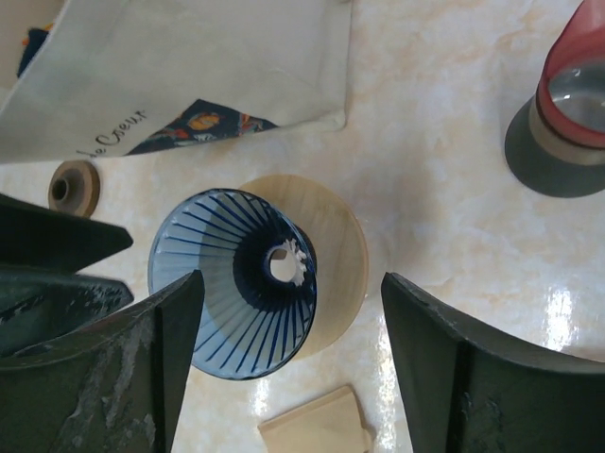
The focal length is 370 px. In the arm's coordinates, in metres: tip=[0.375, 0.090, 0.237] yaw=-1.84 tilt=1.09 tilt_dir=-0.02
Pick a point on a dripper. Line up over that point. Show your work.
Dripper: pixel (228, 302)
Where the gripper would land: (348, 283)
Gap right in the picture ≈ -0.074 m
Gap up in the picture ≈ -0.012 m
Picture right, in the arm's axes = (cos(yaw), sin(yaw)) = (cos(-1.84), sin(-1.84)) = (-0.266, -0.964)
Picture up, in the arm's axes = (-sin(yaw), cos(yaw)) = (0.964, -0.266)
Move = gap right × picture right + gap up × picture up = -0.074 × (-0.266, -0.964) + (-0.012) × (0.964, -0.266) = (0.008, 0.075) m
New position = tip + move = (0.375, 0.090) + (0.008, 0.075) = (0.383, 0.165) m
Distance to move = √(0.008² + 0.075²) = 0.075 m
Already lined up (within 0.02 m)? 0.075 ≥ 0.02, so no
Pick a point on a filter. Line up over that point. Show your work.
Filter: pixel (319, 431)
Where the gripper would land: (348, 283)
Gap right in the picture ≈ -0.078 m
Gap up in the picture ≈ -0.142 m
Picture right, in the arm's axes = (cos(yaw), sin(yaw)) = (cos(-1.84), sin(-1.84)) = (-0.266, -0.964)
Picture up, in the arm's axes = (-sin(yaw), cos(yaw)) = (0.964, -0.266)
Move = gap right × picture right + gap up × picture up = -0.078 × (-0.266, -0.964) + (-0.142) × (0.964, -0.266) = (-0.116, 0.113) m
New position = tip + move = (0.375, 0.090) + (-0.116, 0.113) = (0.259, 0.203) m
Distance to move = √((-0.116)² + 0.113²) = 0.162 m
Already lined up (within 0.02 m)? 0.162 ≥ 0.02, so no
